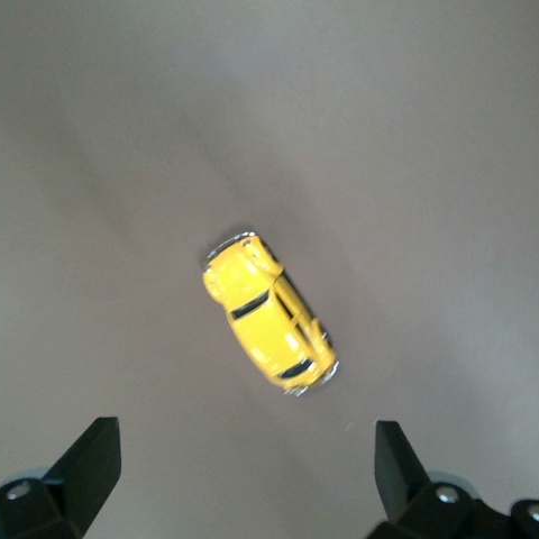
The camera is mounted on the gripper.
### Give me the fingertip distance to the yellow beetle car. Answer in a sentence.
The straight-line distance between the gripper tips and the yellow beetle car is 3.9 in.

